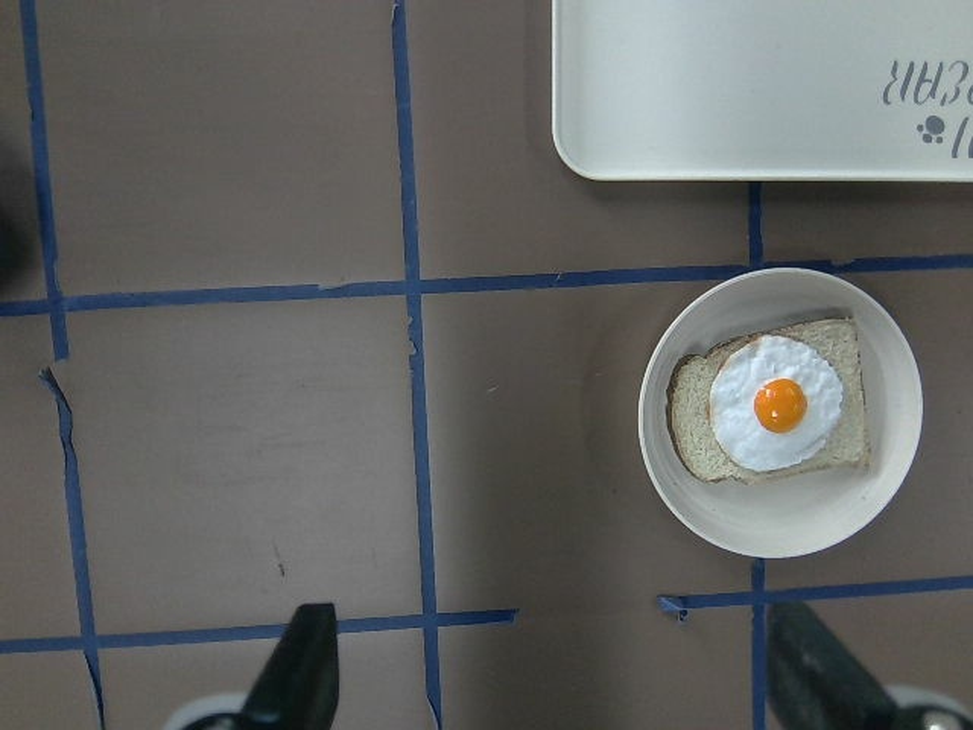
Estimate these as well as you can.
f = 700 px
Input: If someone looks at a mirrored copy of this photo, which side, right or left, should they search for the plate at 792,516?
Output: left
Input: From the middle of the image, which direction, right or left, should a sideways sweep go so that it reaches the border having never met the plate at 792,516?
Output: left
